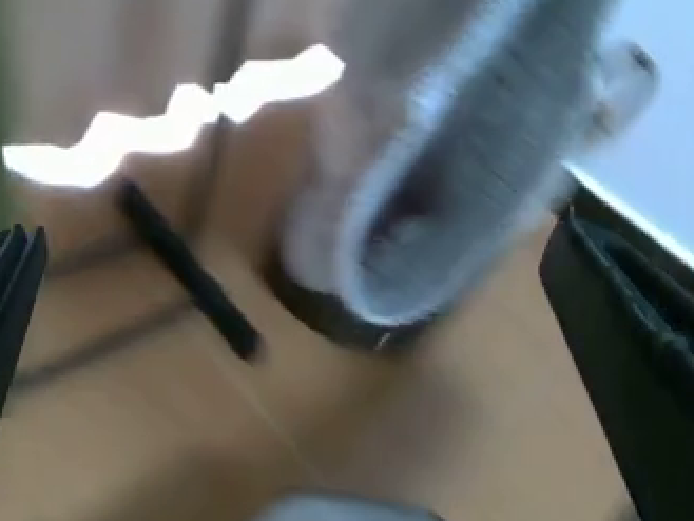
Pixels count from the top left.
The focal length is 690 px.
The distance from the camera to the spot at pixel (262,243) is 43 in.
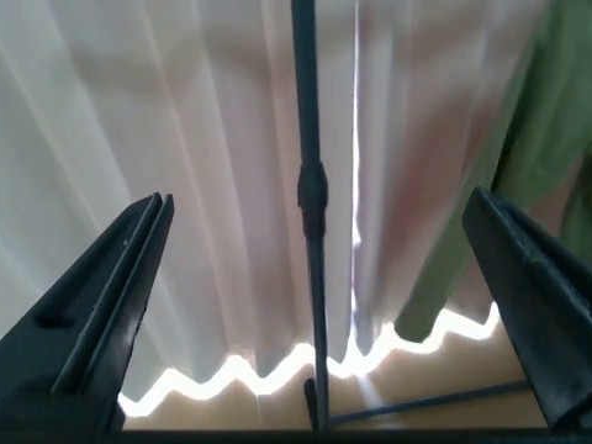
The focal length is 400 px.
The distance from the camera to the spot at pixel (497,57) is 23 in.
